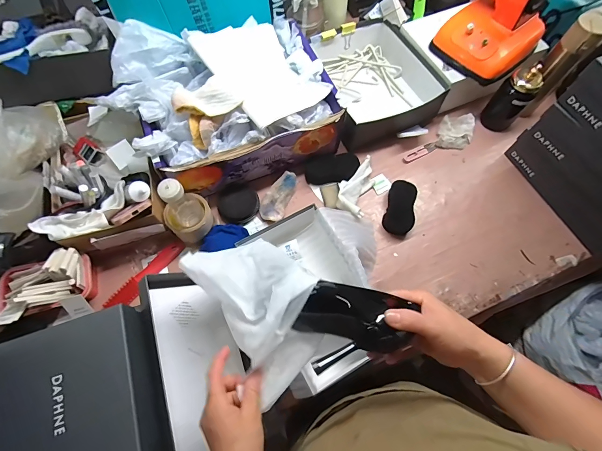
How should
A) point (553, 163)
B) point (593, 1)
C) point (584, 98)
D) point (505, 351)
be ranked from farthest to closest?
point (593, 1), point (553, 163), point (584, 98), point (505, 351)

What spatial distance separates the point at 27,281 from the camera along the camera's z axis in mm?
593

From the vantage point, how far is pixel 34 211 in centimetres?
58.8

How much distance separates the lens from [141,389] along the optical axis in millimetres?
435

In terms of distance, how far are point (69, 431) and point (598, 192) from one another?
37.38 inches

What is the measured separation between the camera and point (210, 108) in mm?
595

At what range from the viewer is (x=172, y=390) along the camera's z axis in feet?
1.666

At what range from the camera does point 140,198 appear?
58.5 cm

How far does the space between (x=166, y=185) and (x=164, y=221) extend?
0.391 feet

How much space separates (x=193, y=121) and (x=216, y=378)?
45.2cm

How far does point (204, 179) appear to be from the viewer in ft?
2.244

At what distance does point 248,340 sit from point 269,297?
0.060 m

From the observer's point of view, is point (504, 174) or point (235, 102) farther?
point (504, 174)

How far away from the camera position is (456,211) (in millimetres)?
723

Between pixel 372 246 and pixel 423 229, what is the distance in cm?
12.6

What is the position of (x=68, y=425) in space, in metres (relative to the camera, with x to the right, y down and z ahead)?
(-0.296, 0.256, 0.403)

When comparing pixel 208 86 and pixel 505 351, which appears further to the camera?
pixel 208 86

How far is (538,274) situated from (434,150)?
0.357m

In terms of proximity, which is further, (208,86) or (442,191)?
(442,191)

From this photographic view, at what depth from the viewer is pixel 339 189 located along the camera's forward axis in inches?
28.99

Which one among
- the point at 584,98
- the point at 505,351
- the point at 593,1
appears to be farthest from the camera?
the point at 593,1

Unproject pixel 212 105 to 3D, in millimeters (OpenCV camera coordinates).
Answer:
(-167, -227, 594)

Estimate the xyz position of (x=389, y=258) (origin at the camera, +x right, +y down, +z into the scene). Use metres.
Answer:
(0.194, 0.072, 0.689)
